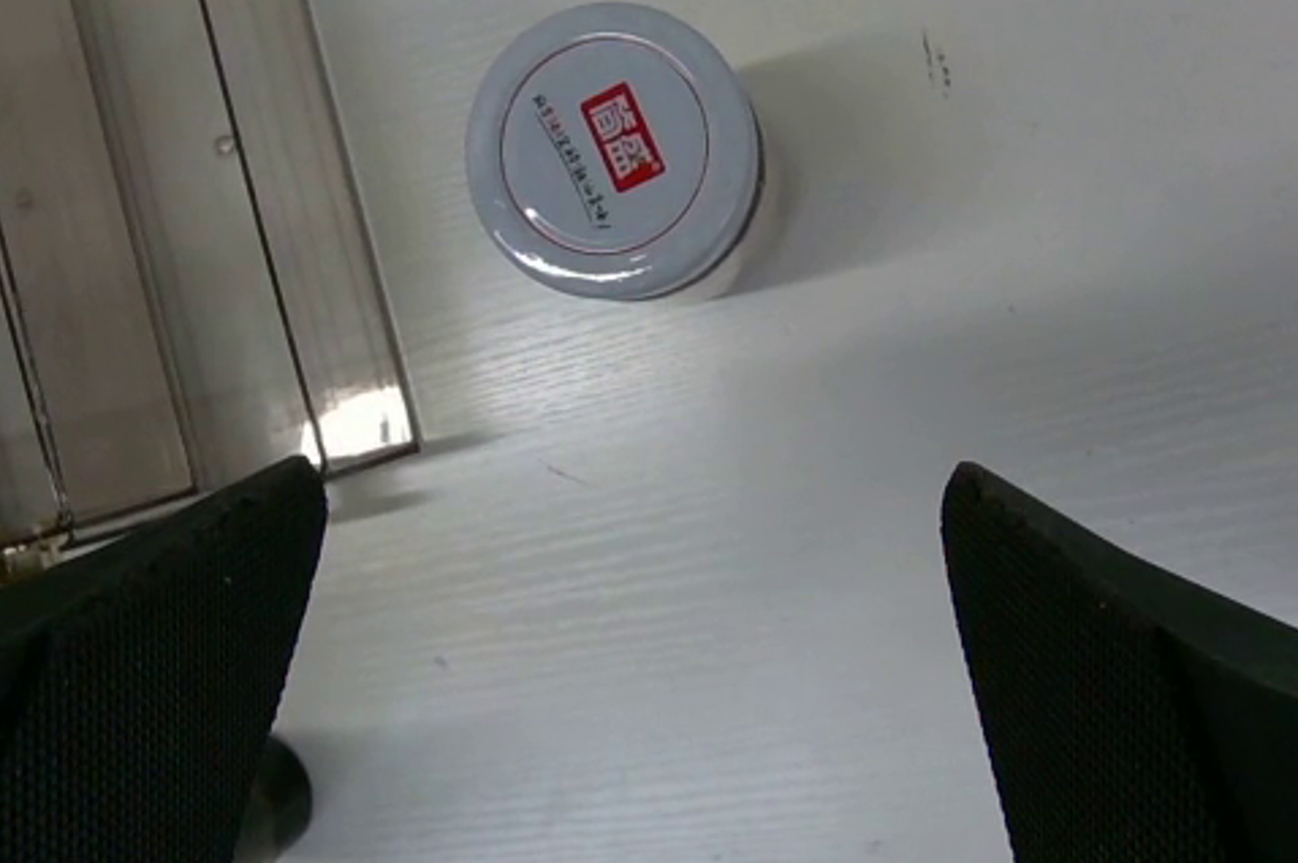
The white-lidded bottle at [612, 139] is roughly 6.1cm across.
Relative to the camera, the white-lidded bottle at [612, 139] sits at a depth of 21.8cm.
